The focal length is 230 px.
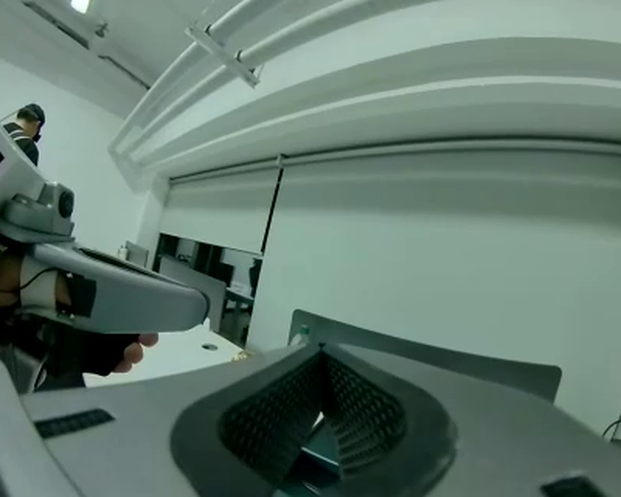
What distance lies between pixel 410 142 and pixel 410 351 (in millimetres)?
866

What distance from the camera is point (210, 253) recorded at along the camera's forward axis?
192.0 centimetres

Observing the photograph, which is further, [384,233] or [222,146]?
[222,146]

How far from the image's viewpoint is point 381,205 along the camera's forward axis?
100.2 centimetres

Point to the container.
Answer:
(308,458)

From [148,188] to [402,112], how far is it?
2654 mm

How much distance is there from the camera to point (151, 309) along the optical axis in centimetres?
11.6

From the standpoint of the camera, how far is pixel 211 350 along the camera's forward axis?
88.7 cm

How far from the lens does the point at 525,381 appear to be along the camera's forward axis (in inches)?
15.70

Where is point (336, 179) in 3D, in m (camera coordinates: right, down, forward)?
(0.130, -0.358, 1.171)

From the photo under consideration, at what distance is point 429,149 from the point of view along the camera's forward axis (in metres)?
0.895

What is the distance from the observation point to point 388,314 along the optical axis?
90.0cm

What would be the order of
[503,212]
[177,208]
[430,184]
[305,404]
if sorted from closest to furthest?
[305,404] → [503,212] → [430,184] → [177,208]

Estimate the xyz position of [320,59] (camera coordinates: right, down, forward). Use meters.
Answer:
(0.036, -0.936, 0.960)

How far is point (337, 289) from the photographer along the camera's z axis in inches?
41.47

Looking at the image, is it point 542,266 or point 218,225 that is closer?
point 542,266

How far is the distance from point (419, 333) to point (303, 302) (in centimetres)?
56.3

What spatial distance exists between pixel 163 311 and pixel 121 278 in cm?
3.0
